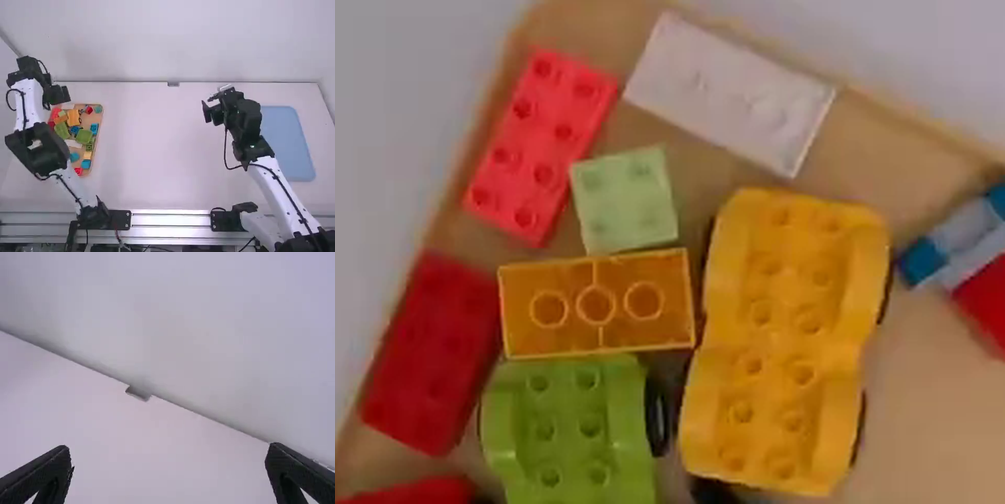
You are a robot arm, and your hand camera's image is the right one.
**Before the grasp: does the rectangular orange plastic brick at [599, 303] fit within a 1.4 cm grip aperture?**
no

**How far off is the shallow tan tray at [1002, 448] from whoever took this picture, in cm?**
27.3

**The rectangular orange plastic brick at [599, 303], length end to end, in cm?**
6.5

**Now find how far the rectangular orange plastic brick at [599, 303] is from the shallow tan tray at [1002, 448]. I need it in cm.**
14.6

